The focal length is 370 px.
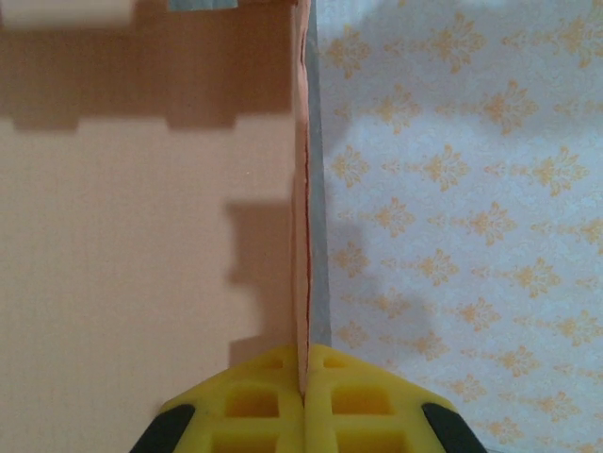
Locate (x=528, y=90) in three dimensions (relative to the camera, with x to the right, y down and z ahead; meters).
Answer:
(0.245, -0.147, 0.402)

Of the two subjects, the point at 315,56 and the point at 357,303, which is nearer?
the point at 315,56

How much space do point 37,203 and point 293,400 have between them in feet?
0.318

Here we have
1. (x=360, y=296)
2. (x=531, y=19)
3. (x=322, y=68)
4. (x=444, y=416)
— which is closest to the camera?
(x=444, y=416)

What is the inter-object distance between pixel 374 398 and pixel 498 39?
1.446 ft

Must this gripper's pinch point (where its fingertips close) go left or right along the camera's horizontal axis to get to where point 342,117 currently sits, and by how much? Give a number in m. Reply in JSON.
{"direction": "right", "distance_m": 0.048}

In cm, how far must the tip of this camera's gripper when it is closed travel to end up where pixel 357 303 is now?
50.7

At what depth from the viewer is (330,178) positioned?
515 mm

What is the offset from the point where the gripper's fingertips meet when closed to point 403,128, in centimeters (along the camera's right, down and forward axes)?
(12.2, -15.3, 36.5)

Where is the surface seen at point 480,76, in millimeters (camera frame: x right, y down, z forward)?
(197, -164, 410)

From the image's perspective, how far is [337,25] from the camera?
0.435 meters

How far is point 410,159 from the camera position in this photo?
18.56 inches

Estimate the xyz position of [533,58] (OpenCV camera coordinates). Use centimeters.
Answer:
(24.4, -17.6, 38.9)

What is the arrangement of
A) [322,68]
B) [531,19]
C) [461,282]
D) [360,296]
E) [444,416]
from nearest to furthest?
[444,416]
[531,19]
[322,68]
[461,282]
[360,296]

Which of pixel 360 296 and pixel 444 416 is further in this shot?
pixel 360 296

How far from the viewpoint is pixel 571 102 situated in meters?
0.394

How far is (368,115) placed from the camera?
0.465 meters

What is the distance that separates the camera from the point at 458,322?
54.3 cm

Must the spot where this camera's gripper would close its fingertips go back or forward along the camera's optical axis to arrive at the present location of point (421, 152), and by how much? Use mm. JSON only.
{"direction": "forward", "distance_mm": 370}

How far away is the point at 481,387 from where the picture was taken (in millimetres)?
575

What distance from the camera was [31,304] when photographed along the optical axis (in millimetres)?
111

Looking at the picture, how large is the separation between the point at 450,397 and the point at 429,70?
1.659 ft

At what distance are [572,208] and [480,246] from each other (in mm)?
111

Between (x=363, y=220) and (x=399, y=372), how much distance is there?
0.282 metres

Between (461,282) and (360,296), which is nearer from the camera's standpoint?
(461,282)

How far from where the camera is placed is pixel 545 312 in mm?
495
